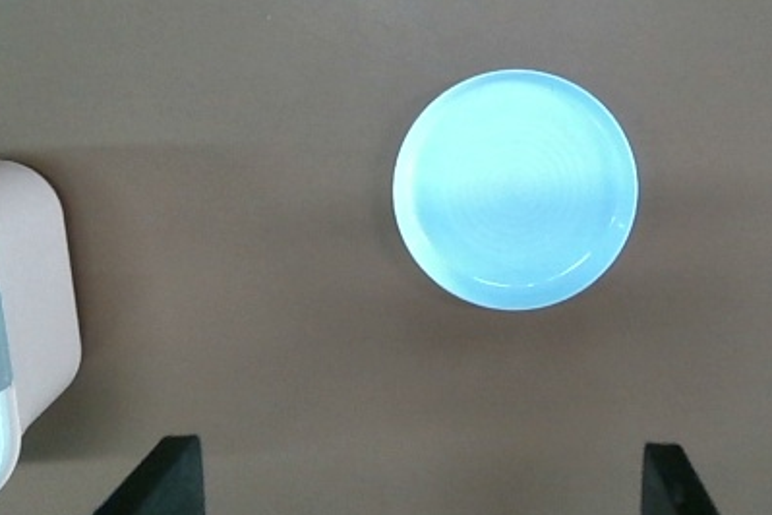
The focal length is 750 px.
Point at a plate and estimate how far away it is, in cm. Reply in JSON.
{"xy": [515, 179], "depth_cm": 58.1}
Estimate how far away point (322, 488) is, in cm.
62.8
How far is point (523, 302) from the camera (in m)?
0.587
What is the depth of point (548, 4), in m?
0.561
